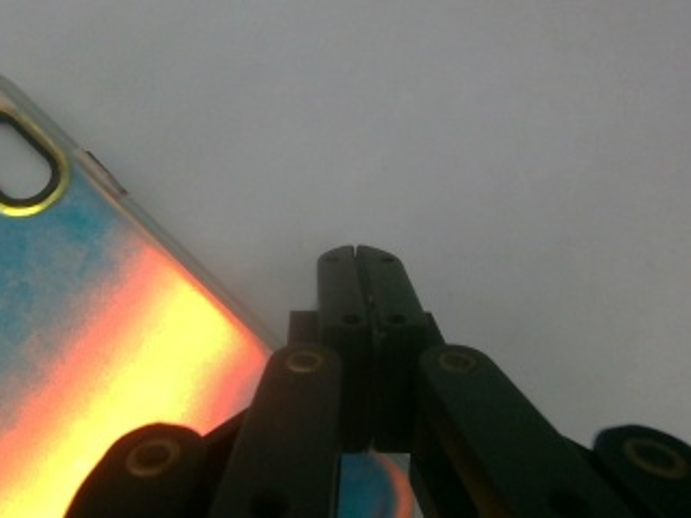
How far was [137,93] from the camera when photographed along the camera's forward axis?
0.397ft

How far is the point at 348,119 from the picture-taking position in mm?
130

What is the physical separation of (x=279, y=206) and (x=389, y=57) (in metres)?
0.059

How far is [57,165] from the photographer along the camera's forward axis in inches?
4.34

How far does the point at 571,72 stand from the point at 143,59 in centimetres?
12.8

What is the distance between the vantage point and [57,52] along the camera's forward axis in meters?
0.120

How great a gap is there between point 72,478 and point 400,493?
2.32 inches

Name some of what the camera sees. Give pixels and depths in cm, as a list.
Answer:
- phone case [14, 324]: 9.7 cm

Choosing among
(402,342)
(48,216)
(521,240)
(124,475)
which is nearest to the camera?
(124,475)

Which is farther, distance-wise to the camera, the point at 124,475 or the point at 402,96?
the point at 402,96

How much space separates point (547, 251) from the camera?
127 mm

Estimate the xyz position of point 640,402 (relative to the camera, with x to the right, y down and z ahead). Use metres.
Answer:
(0.070, 0.035, 0.117)

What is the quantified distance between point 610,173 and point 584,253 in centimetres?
2.8

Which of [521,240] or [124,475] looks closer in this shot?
[124,475]

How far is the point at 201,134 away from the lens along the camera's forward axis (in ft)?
0.395

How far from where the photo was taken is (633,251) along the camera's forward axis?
132mm

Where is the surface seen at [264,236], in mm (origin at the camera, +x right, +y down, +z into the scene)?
(-20, -6, 114)

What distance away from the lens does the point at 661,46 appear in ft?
0.528
